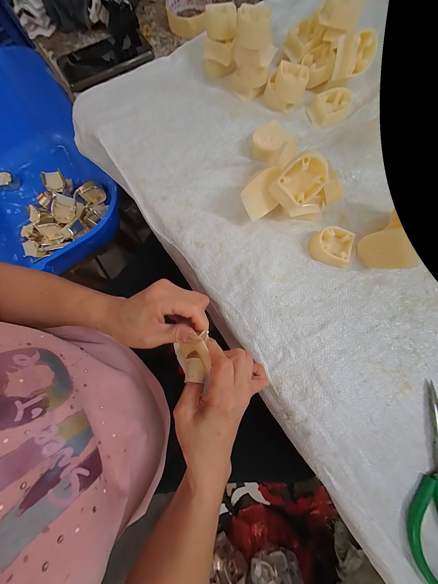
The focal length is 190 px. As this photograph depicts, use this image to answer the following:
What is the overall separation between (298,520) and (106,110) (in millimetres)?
1416

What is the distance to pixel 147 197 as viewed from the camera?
0.995 feet

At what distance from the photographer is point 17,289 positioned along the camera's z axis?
0.211 meters

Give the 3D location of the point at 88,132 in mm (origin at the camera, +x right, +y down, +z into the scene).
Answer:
(-215, -264, 319)

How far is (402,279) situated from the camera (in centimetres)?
26.7

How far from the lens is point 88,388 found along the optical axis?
0.711 feet

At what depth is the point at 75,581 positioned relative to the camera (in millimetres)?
138

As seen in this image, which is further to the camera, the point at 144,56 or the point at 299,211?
the point at 144,56

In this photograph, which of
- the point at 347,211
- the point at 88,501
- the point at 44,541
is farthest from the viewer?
the point at 347,211

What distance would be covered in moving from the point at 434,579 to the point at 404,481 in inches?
2.99

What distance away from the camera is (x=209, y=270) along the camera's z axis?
10.93 inches

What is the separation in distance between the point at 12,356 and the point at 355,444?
1.189 feet

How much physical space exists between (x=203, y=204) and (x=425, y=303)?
1.109 ft

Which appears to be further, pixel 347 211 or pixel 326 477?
pixel 347 211

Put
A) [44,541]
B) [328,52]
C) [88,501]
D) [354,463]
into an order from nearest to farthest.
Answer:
[44,541], [88,501], [354,463], [328,52]

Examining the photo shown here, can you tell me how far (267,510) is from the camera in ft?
2.541

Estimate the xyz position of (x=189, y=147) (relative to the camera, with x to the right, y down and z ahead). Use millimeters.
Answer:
(-49, -239, 319)

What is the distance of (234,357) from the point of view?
8.18 inches

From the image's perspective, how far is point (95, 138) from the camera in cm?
31.8

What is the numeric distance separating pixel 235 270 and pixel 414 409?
27.8 cm

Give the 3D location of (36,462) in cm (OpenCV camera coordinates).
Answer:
(-14.1, 13.2, 14.9)

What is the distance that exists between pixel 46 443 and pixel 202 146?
41.2cm
